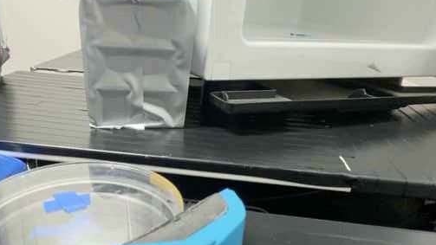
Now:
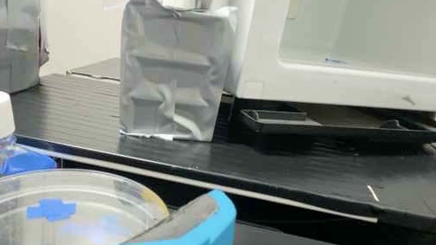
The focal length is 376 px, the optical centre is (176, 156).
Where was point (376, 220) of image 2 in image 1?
[349, 189]
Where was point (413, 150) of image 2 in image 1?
[381, 117]
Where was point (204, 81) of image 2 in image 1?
[170, 66]
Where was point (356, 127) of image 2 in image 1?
[325, 100]
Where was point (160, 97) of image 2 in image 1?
[127, 86]
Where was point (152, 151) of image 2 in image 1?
[124, 143]
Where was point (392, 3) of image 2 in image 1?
out of view
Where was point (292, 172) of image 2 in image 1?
[266, 150]
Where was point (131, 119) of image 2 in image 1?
[99, 111]
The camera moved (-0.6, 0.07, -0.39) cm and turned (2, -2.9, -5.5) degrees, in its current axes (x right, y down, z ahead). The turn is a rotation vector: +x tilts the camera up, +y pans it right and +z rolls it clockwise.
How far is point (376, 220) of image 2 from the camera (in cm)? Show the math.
In image 1: (349, 189)
Lens distortion: small
Without the rotation = (349, 189) rotated by (-2, 2.9, 5.5) degrees = (369, 221)
Disparity in x = 369 - 376 = -7 px, too small to triangulate
Estimated depth ≈ 26.8 cm
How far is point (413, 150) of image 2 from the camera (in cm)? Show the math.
In image 1: (381, 117)
Lens distortion: small
Without the rotation = (381, 117) rotated by (-2, 2.9, 5.5) degrees = (408, 151)
Disparity in x = 408 - 413 = -5 px, too small to triangulate
Estimated depth ≈ 39.4 cm
